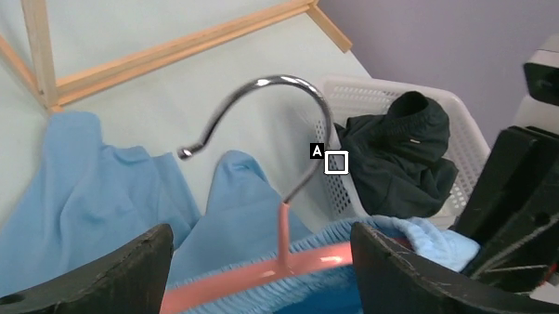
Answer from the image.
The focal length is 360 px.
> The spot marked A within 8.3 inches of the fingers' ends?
nope
